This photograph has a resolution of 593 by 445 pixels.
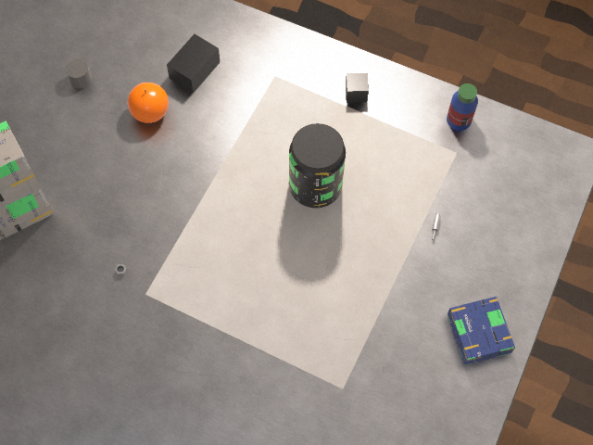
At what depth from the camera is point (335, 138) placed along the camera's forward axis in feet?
4.966

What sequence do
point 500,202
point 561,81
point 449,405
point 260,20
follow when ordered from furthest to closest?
point 561,81 > point 260,20 > point 500,202 > point 449,405

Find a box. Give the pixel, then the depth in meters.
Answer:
(481, 330), 1.499 meters

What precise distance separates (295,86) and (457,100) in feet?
0.922

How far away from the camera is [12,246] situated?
1.581 meters

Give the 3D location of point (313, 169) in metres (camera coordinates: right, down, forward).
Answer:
(0.026, -0.080, 1.493)

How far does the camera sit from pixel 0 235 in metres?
1.573

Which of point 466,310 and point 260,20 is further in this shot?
point 260,20

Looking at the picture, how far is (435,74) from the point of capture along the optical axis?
2.727m

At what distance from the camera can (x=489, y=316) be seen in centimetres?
150.8

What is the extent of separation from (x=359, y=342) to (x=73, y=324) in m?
0.438

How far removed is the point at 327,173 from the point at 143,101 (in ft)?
1.123

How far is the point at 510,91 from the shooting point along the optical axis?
106.58 inches

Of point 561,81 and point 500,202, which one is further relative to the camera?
point 561,81

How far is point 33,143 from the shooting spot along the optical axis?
5.442ft

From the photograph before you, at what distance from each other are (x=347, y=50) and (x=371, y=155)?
0.210 metres

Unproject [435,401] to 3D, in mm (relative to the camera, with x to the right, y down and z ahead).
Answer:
(206, 267, 1483)

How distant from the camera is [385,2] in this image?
9.273 feet
